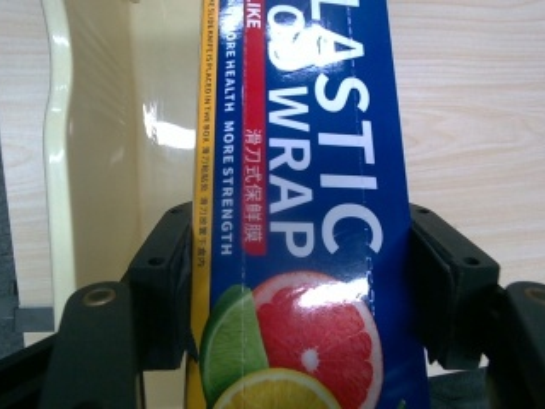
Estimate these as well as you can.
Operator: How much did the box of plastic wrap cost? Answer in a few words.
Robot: Can't tell from the photo.
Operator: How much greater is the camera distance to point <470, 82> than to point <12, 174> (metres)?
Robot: Along the optical axis, point <470, 82> is offset behind point <12, 174> by 0.081 m.
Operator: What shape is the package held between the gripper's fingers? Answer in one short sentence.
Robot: It is a long rectangular box.
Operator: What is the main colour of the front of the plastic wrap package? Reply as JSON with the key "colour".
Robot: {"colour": "blue"}
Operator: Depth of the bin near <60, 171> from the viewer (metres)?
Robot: The depth at the bin near <60, 171> is 0.159 m.
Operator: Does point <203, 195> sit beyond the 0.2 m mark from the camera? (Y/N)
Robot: N.
